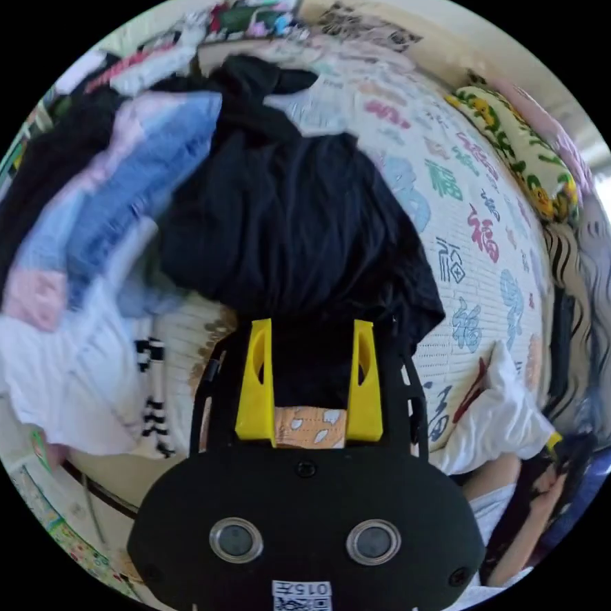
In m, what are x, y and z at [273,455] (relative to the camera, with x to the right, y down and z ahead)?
(-0.010, 0.044, 0.046)

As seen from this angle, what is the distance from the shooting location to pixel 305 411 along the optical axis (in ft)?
0.634

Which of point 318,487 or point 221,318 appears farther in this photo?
point 221,318

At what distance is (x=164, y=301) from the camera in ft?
0.562

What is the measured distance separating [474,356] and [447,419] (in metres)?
0.113

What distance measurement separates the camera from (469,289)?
0.835 feet

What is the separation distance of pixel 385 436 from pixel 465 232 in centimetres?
39.1

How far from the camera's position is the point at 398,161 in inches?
10.80

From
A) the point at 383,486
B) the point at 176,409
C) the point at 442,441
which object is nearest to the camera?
the point at 383,486

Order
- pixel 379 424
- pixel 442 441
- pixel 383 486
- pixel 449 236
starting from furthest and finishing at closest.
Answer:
pixel 449 236 → pixel 442 441 → pixel 379 424 → pixel 383 486

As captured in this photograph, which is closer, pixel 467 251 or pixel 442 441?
pixel 442 441

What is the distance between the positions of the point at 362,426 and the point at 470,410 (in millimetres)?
334

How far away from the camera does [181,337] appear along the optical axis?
18.0 cm

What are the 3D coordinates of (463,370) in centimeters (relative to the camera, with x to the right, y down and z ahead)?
(24.9, 9.9, 23.2)

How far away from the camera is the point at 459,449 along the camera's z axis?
0.217 m

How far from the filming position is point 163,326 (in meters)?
0.178

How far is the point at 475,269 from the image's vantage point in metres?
0.264

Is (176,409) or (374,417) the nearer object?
(374,417)

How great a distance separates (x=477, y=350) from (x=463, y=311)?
78mm

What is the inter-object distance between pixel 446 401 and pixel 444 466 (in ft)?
0.481

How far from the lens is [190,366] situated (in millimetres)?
177

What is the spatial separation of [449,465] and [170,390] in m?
0.458

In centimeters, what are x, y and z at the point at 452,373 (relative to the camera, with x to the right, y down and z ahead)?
(21.8, 9.8, 22.8)
